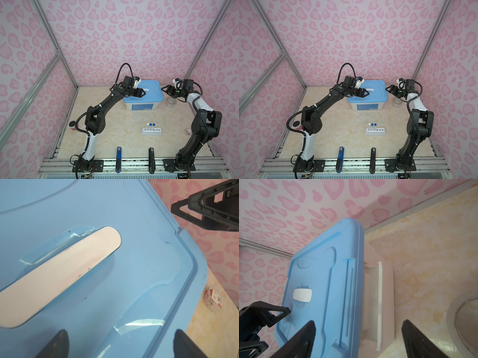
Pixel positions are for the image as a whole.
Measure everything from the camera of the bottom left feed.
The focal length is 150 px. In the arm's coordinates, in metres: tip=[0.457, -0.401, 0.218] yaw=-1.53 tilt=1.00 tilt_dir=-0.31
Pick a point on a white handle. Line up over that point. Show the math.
White handle: pixel (56, 275)
Where the gripper would land: (103, 337)
Gap right in the image ≈ -0.042 m
Gap up in the image ≈ 0.039 m
Image right, in the arm's axes = (cos(yaw), sin(yaw)) = (cos(-1.53), sin(-1.53)) = (0.041, -0.999)
Image up, in the arm's axes = (-sin(yaw), cos(yaw)) = (0.999, 0.041)
Move = gap right × image right + gap up × image up = -0.042 × (0.041, -0.999) + 0.039 × (0.999, 0.041) = (0.037, 0.044) m
Target = tip + move = (0.457, -0.401) + (0.037, 0.044) = (0.494, -0.357) m
Length of the move = √(0.037² + 0.044²) = 0.057 m
Lined up already (within 0.02 m)? 0.057 ≥ 0.02, so no
